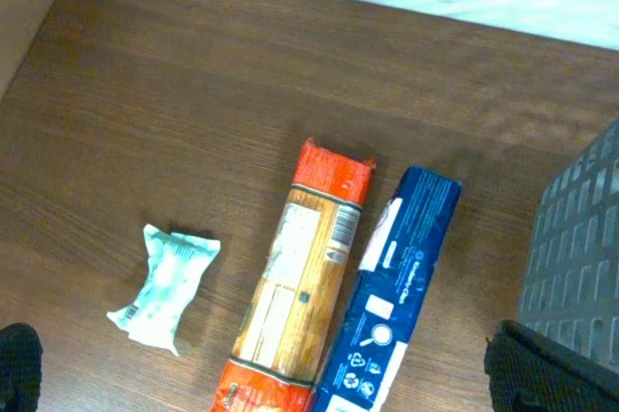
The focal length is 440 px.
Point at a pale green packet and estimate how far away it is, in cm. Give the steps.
Pixel: (180, 254)
Endpoints: (139, 342), (182, 233)
Size in pixels = sqrt((182 - 139)^2 + (342 - 233)^2) = 117 px
Real size: about 11.7 cm
Depth = focal length * real size / size in pixels = 440 * 11.7 / 117 = 44.0 cm
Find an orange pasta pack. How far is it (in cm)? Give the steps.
Pixel: (272, 364)
Endpoints: (260, 279), (334, 306)
Size in pixels = sqrt((334 - 260)^2 + (306 - 279)^2) = 79 px
Real size: about 7.7 cm
Depth = focal length * real size / size in pixels = 440 * 7.7 / 79 = 42.9 cm
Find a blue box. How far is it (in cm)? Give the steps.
Pixel: (403, 248)
Endpoints: (352, 296), (416, 319)
Size in pixels = sqrt((416 - 352)^2 + (319 - 296)^2) = 68 px
Real size: about 5.8 cm
Depth = focal length * real size / size in pixels = 440 * 5.8 / 68 = 37.5 cm
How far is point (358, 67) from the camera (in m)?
0.528
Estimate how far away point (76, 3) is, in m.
0.603
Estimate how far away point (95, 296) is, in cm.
47.8
